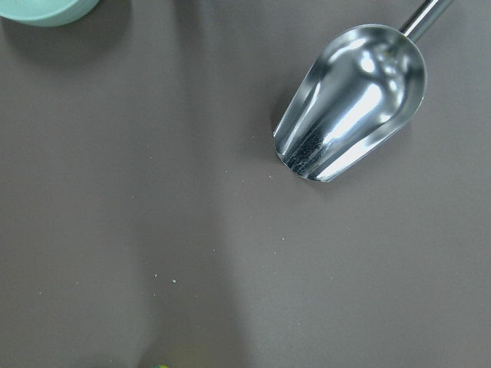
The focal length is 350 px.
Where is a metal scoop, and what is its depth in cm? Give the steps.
Position in the image: (360, 92)
Edges: (330, 44), (407, 121)
Apparent size = √((407 − 330)² + (121 − 44)²) = 109 px
Actual size ≈ 10.0 cm
Distance from the camera = focal length × actual size / apparent size = 350 × 10.0 / 109 = 32.1 cm
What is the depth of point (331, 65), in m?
0.324
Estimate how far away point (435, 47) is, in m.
0.348
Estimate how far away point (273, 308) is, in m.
0.360
